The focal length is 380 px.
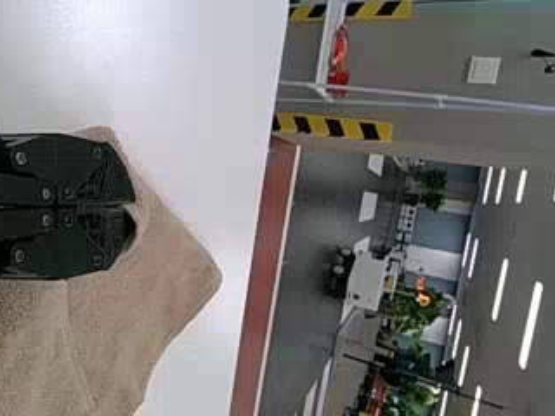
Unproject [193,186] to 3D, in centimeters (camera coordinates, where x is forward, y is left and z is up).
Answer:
(42.0, 9.5, 2.4)

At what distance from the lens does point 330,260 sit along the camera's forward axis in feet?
16.744

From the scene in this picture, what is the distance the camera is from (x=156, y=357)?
0.388 meters

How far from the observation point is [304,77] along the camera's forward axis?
2.127m

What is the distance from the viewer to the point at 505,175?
9.262 m

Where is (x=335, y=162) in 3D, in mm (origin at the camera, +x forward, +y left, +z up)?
(4408, -669, 534)

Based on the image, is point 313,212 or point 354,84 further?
point 313,212

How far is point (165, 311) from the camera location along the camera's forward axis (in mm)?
397

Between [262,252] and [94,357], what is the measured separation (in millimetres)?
2467

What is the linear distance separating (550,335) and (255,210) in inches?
220.18

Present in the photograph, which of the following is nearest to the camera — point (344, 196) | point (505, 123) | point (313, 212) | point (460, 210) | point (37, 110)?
point (37, 110)

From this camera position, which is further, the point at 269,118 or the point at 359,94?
the point at 359,94

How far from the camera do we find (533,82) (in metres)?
1.723

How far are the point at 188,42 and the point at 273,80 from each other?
0.630 ft

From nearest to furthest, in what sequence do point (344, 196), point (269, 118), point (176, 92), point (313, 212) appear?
point (176, 92) → point (269, 118) → point (313, 212) → point (344, 196)

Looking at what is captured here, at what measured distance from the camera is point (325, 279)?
5.074m

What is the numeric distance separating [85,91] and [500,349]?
26.627 ft

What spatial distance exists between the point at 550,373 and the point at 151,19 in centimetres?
574.1

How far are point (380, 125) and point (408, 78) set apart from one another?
0.875 ft

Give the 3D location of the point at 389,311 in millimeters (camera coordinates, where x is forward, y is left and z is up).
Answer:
(8434, -2467, -2290)

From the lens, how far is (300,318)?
4180mm

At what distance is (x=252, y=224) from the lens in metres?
0.561

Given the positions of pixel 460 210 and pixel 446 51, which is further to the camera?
pixel 460 210
